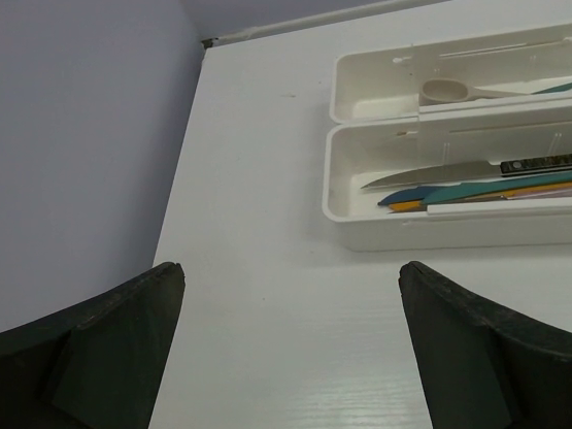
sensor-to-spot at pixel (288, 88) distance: 489mm.
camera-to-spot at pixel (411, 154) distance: 361mm.
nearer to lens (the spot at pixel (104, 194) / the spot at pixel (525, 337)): The spot at pixel (525, 337).
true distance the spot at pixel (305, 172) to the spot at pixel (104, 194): 194mm.
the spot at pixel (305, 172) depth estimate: 414mm.
